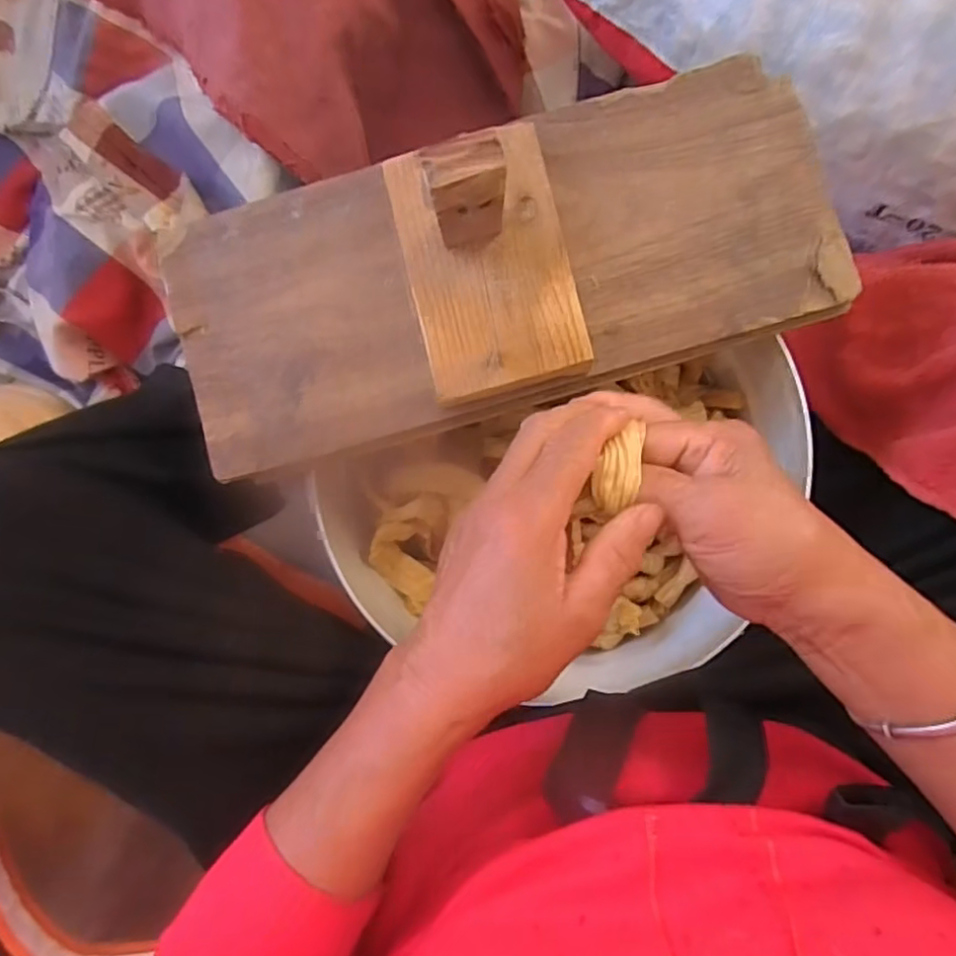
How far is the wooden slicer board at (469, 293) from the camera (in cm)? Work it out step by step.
Endpoints: (184, 364), (823, 177)
Actual size ≈ 38.4 cm
Size in pixels = √((823 - 184)² + (364 - 177)²) = 666 px
Focal length ≈ 650 px
Depth = focal length × actual size / size in pixels = 650 × 38.4 / 666 = 37.5 cm
